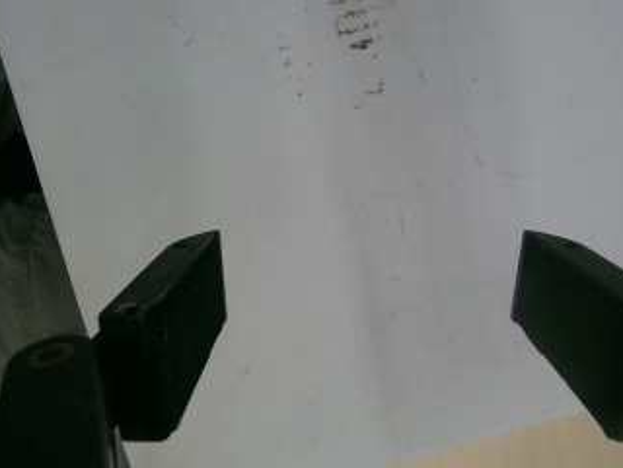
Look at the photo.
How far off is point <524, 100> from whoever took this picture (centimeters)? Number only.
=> 29.9
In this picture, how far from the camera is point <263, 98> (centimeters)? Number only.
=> 29.3
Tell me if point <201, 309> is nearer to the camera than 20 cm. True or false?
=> true
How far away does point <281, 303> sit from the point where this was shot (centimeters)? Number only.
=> 30.4
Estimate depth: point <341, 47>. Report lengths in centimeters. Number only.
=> 29.2
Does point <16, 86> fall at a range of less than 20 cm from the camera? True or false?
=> false
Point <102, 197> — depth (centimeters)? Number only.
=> 29.5
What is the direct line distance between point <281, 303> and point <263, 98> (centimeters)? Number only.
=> 14.4
